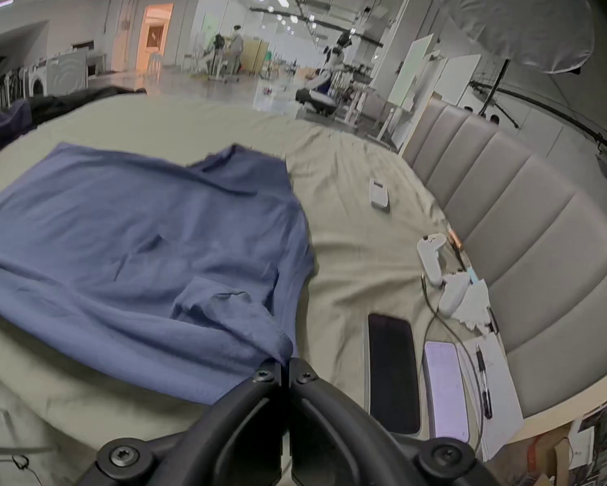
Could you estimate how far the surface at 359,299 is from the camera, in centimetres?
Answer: Around 30.8 centimetres.
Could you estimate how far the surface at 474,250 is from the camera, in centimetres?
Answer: Around 50.7 centimetres.
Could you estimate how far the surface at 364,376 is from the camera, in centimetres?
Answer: Around 23.1 centimetres.
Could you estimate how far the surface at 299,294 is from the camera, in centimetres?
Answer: Around 28.1 centimetres.
